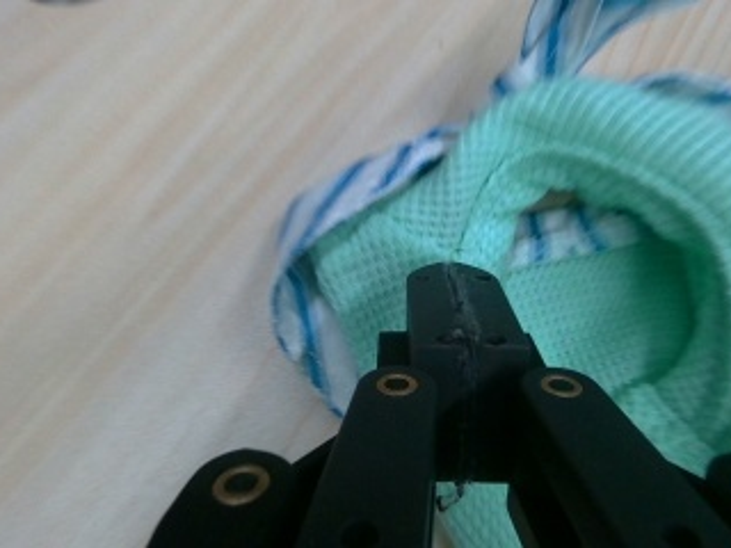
* **closest to lens, the point at (129,341) or the point at (295,103):** The point at (129,341).
* **range the point at (316,55) to the point at (165,318):** 9.5 cm.
* **distance camera to the point at (261,115):** 15.8 cm.
* **closer to viewer the point at (165,318) vs the point at (316,55):** The point at (165,318).
* **measured distance the point at (295,103) to the point at (617,291):** 11.0 cm.
